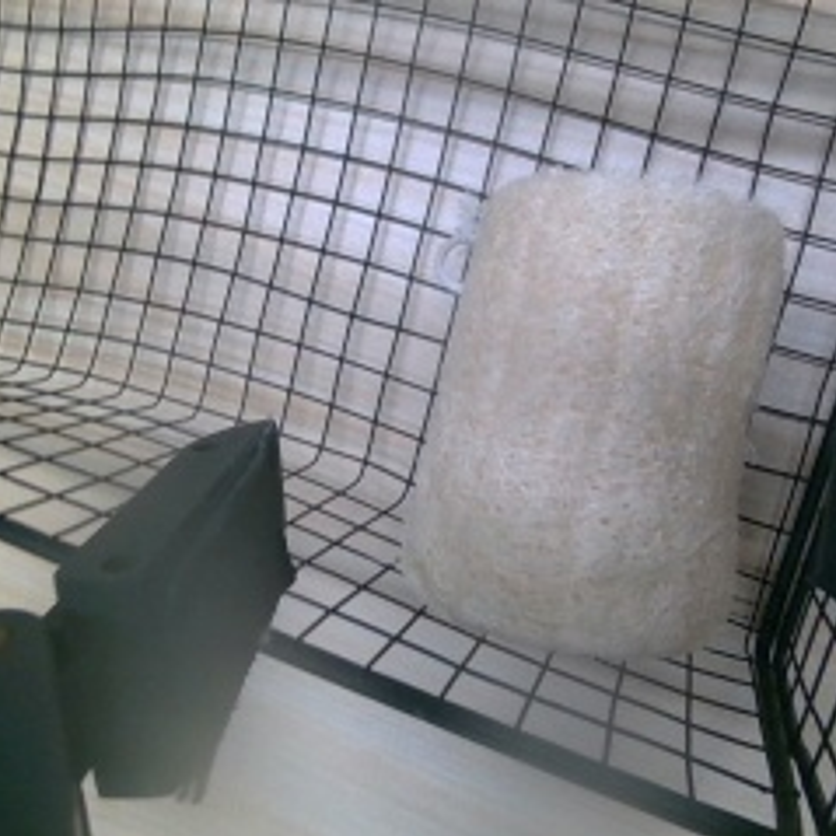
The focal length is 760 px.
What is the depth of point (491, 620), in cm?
12.5
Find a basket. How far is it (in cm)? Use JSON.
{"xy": [113, 208], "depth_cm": 22.2}
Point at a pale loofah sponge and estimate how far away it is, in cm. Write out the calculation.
Pixel: (571, 533)
Opposite edges: (557, 650), (627, 179)
Span in pixels = √((627 - 557)² + (650 - 179)²) = 476 px
Physical span ≈ 7.7 cm
Distance = focal length · physical span / span in pixels = 760 · 7.7 / 476 = 12.3 cm
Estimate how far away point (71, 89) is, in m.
0.225
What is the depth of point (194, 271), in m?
0.216
